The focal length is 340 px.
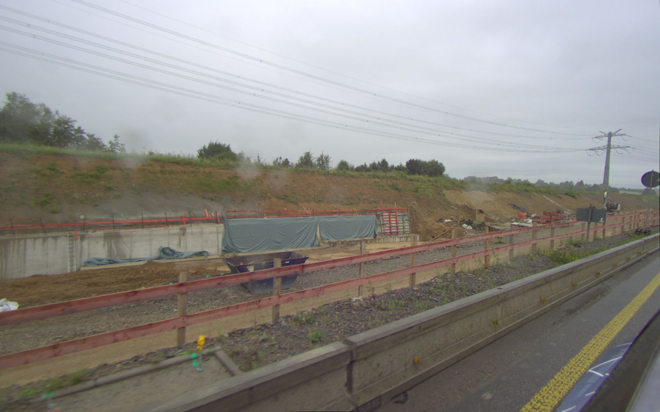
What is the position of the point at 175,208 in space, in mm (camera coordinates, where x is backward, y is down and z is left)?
(-30058, 540, 13212)

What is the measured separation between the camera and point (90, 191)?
27963mm

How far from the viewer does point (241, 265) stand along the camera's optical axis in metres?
15.2

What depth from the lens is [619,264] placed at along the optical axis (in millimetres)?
7591

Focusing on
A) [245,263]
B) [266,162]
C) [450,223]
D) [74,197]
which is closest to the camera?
[245,263]

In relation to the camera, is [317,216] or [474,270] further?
[317,216]

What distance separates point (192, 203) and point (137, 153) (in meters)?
9.12

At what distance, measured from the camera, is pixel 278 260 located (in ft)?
53.2

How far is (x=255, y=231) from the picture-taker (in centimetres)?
3134

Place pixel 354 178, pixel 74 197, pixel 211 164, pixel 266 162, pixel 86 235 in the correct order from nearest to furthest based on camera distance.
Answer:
pixel 86 235 → pixel 74 197 → pixel 211 164 → pixel 266 162 → pixel 354 178

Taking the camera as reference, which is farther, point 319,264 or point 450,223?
point 450,223

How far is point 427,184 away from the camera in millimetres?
58713

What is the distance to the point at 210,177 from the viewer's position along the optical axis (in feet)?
118

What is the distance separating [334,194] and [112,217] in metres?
24.7

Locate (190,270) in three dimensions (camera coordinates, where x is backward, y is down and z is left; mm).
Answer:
(-21336, 4122, 8441)

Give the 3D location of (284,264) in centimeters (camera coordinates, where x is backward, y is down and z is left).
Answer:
(-1643, 289, 197)

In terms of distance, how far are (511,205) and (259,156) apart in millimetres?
51242

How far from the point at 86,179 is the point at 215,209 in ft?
35.1

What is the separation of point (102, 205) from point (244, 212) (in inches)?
455

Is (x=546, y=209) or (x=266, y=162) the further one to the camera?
(x=546, y=209)

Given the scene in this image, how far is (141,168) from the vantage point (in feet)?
107

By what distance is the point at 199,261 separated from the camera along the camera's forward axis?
81.3 ft

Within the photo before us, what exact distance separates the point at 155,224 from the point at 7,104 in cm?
3016
